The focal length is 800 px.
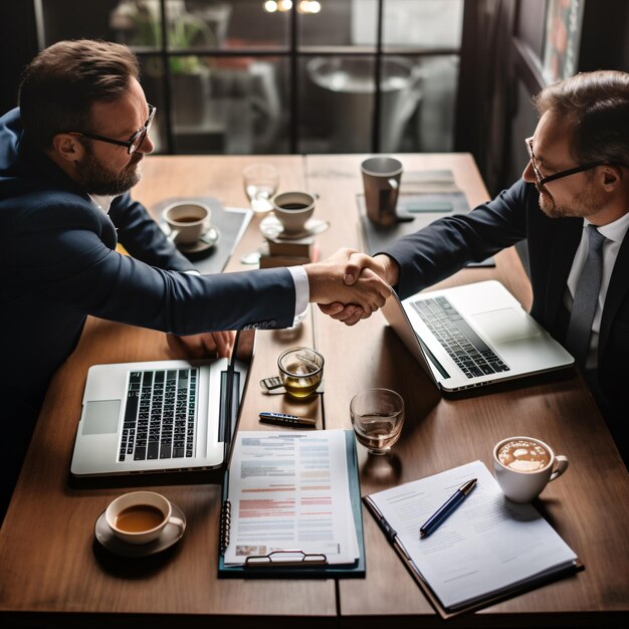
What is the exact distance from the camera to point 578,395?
63.2 inches

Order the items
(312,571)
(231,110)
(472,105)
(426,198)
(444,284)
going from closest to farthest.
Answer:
(312,571)
(444,284)
(426,198)
(472,105)
(231,110)

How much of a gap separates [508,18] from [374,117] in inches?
27.1

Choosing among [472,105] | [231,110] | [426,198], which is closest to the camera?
[426,198]

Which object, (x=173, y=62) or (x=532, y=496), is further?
(x=173, y=62)

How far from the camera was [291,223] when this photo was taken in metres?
2.08

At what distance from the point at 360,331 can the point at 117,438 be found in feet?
1.99

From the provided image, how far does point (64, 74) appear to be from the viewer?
5.45 ft

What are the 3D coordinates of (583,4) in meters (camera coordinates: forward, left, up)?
(2.17, -0.73, 0.84)

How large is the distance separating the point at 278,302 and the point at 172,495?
496mm

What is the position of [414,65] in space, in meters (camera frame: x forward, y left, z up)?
(4.43, -0.56, 1.38)

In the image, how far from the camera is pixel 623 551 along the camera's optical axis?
1.27m

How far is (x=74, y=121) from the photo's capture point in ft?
5.53

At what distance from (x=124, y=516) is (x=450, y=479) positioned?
563mm

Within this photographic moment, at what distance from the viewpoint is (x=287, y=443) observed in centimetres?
149

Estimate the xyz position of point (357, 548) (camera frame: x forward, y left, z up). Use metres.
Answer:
(1.28, -0.07, -0.37)

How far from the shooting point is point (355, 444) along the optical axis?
1488mm

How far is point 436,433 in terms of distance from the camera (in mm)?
1517

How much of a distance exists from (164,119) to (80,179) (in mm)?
2041

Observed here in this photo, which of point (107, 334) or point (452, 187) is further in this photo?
point (452, 187)

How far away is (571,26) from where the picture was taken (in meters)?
2.33

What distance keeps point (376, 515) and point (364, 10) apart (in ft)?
16.0

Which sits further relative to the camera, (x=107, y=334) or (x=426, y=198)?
(x=426, y=198)
